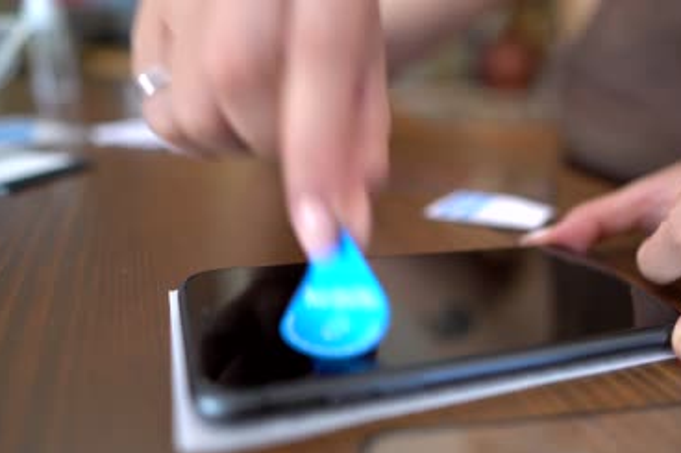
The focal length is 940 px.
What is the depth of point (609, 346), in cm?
27.6
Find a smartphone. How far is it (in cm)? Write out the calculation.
Position in the image: (420, 330)
Opposite edges: (187, 352), (676, 311)
Apparent span = √((676 - 187)² + (352 - 311)²) = 491 px
Physical span ≈ 14.7 cm
Distance = focal length · physical span / apparent span = 940 · 14.7 / 491 = 28.1 cm
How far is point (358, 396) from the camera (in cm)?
24.4
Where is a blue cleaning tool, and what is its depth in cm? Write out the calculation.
Position in the image: (337, 307)
Opposite edges: (317, 359), (358, 246)
Apparent span = √((358 - 317)² + (359 - 246)²) = 120 px
Physical span ≈ 3.4 cm
Distance = focal length · physical span / apparent span = 940 · 3.4 / 120 = 26.6 cm
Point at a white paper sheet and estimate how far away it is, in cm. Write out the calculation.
Position in the image: (346, 416)
Opposite edges: (173, 420), (672, 354)
Apparent span = √((672 - 173)² + (420 - 354)²) = 503 px
Physical span ≈ 12.5 cm
Distance = focal length · physical span / apparent span = 940 · 12.5 / 503 = 23.4 cm
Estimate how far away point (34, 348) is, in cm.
26.9
